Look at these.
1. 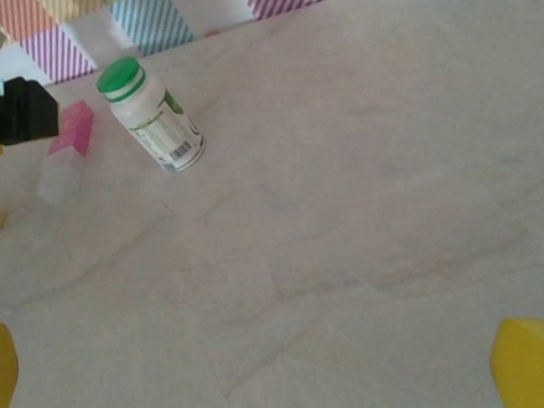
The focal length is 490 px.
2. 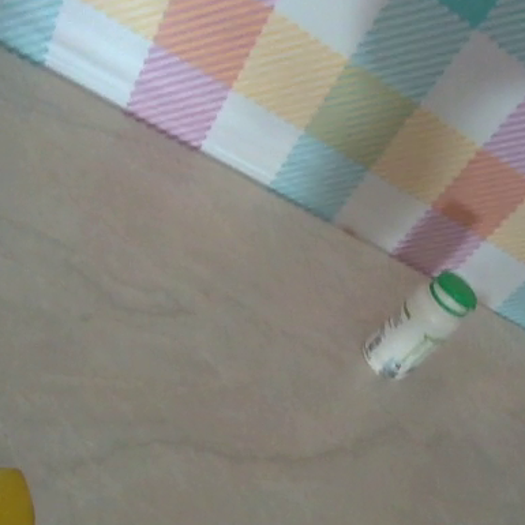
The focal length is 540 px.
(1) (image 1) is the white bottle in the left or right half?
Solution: left
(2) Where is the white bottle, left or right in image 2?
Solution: right
